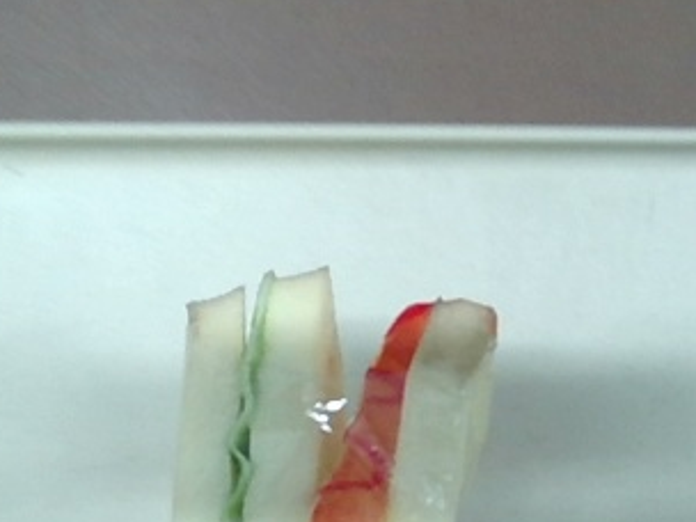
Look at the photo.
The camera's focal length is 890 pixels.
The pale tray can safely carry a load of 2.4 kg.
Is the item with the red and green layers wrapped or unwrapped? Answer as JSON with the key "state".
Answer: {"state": "wrapped"}
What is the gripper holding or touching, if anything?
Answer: Nothing; no gripper is visible
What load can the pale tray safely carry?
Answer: The pale tray can safely carry 2.4 kg.
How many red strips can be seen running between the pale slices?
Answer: One
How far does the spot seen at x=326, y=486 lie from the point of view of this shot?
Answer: Somewhere near 12.7 cm.
